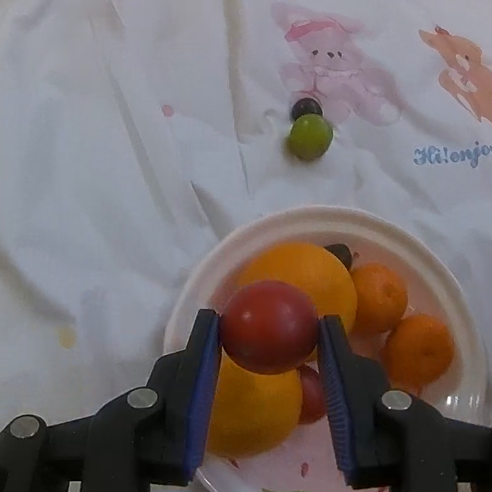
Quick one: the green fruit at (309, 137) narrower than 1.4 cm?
nope
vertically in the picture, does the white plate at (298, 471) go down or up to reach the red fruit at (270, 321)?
up
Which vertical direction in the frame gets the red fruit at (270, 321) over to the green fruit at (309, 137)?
up
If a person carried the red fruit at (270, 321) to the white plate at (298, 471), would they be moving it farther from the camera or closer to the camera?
farther
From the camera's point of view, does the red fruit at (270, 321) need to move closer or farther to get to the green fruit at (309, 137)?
farther
